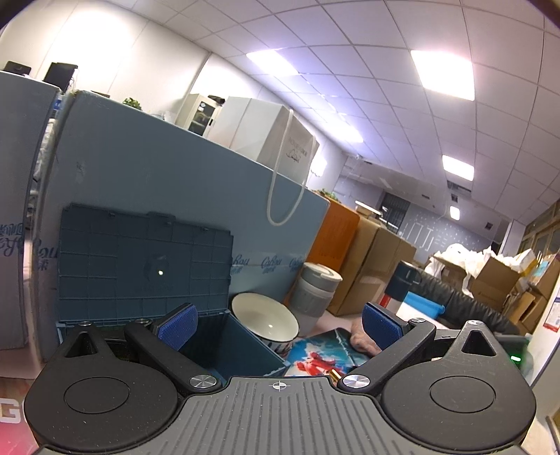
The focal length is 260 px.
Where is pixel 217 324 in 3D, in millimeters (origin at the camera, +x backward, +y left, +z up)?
(-305, 78, -101)

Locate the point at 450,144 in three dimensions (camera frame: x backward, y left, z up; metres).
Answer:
(-2.898, -2.366, 1.358)

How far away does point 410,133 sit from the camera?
3341mm

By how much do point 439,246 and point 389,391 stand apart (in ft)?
20.850

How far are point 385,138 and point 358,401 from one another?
4.802m

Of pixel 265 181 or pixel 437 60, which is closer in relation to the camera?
pixel 265 181

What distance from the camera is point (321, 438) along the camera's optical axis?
0.042m

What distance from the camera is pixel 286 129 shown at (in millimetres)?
330

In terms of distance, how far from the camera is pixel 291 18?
183.4 cm

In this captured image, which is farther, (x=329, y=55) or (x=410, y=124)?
(x=410, y=124)

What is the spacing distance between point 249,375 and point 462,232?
6.461 meters

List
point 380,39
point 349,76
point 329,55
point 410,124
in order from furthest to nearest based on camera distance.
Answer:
point 410,124
point 349,76
point 329,55
point 380,39

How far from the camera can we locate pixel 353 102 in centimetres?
329.9

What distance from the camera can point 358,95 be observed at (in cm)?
302.6

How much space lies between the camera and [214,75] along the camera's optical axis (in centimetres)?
334.6

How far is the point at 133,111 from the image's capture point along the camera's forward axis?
169mm

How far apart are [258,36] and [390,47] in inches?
61.41

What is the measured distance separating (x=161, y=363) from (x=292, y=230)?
1.242 feet

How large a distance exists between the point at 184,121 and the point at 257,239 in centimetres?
357.0

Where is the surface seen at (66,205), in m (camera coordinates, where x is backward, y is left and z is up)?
(-0.156, 0.171, 0.029)

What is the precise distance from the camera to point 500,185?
2963mm

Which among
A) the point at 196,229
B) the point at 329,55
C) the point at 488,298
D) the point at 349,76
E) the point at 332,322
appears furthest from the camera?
the point at 349,76

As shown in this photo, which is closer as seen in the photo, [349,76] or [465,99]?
[465,99]
